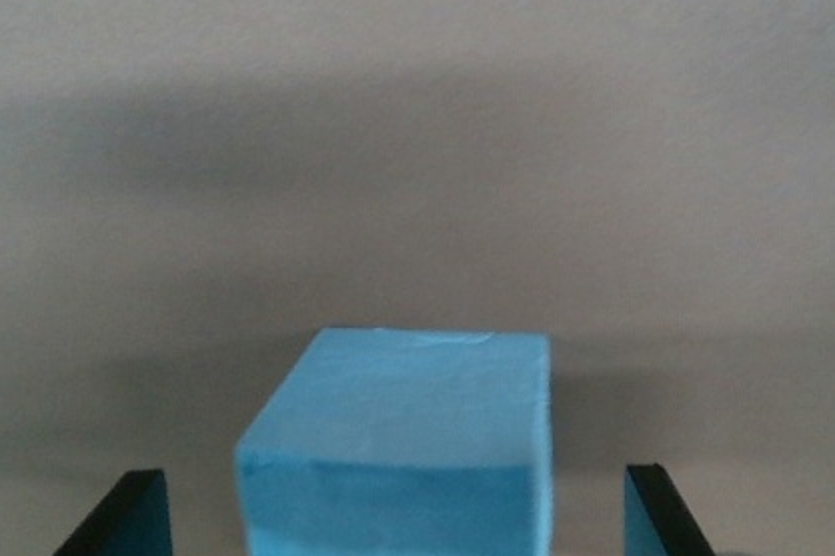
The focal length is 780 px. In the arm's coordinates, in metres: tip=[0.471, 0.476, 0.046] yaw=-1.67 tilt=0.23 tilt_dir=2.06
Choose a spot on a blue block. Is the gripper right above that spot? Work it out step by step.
Blue block: at (397, 499)
Where the gripper would land: (398, 484)
Error right in the picture: about 0.005 m
Error up in the picture: about 0.011 m
Picture right, in the arm's axes = (cos(yaw), sin(yaw)) = (cos(-1.67), sin(-1.67)) = (-0.099, -0.995)
Picture up, in the arm's axes = (-sin(yaw), cos(yaw)) = (0.995, -0.099)
Move = error right * picture right + error up * picture up = 0.005 * (-0.099, -0.995) + 0.011 * (0.995, -0.099) = (0.010, -0.006) m
Goal = tip + move = (0.471, 0.476) + (0.010, -0.006) = (0.481, 0.470) m
Distance to move = sqrt(0.010^2 + (-0.006)^2) = 0.012 m
Lined up (within 0.02 m)? 0.012 < 0.02, so yes
